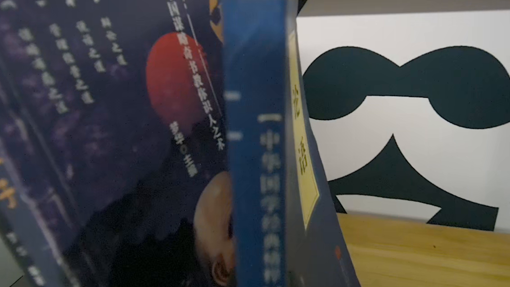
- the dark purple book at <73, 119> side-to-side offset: Left by 0.055 metres
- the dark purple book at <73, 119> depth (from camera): 0.084 metres
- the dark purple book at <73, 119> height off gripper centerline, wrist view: Up by 0.048 metres
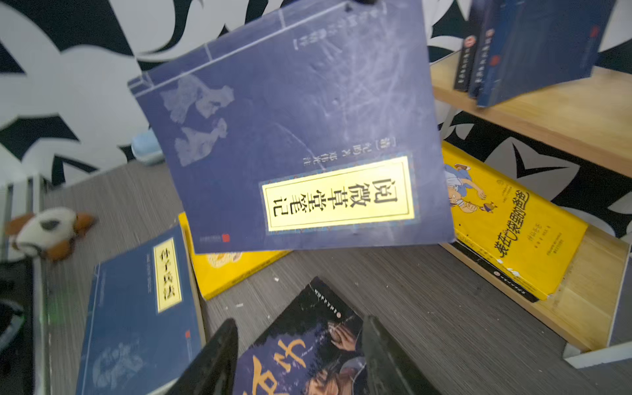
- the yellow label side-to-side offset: Right by 0.025 metres
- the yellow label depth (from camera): 0.137 metres
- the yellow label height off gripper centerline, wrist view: Up by 0.028 metres
